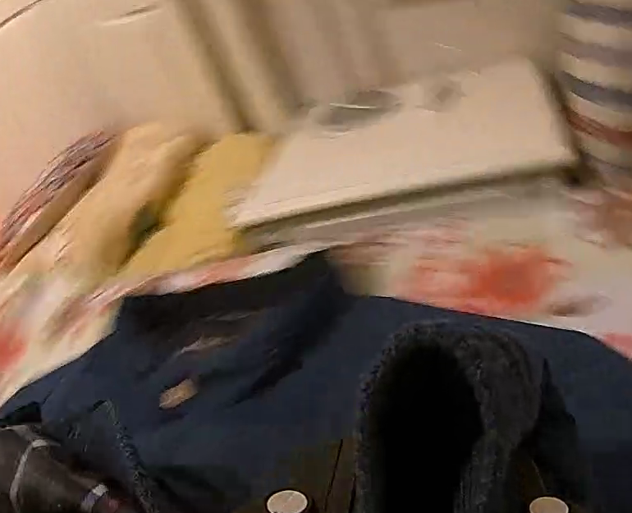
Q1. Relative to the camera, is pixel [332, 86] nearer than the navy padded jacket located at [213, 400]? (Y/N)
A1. N.

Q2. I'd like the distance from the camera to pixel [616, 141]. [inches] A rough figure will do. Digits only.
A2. 24

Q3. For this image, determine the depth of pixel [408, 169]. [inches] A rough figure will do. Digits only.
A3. 28

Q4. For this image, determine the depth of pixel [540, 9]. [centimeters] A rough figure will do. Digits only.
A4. 83

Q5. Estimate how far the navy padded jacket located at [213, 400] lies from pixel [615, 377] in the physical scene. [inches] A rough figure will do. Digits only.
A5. 7

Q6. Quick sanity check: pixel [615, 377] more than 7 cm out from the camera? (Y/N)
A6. Y.

